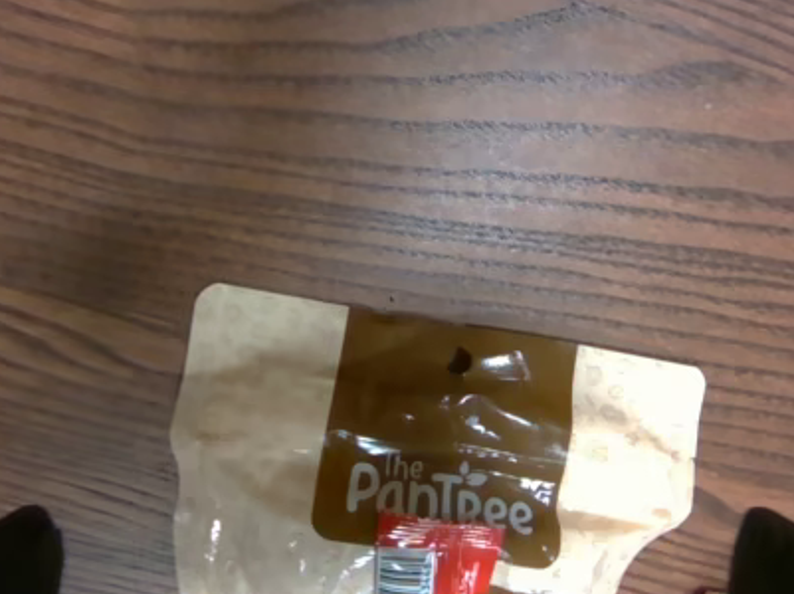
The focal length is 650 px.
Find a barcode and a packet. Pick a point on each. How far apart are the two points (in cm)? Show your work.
Barcode: pixel (406, 565), depth ≈ 17.2 cm
Packet: pixel (357, 412), depth ≈ 18.0 cm
Difference across the image ≈ 4.2 cm
Depth difference = 18.0 − 17.2 = 0.8 cm
Straight-line distance = √(difference across the image² + depth difference²) = √(4.2² + 0.8²) = 4.3 cm
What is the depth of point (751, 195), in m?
0.19
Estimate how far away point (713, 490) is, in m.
0.21
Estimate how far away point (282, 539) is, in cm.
17.7
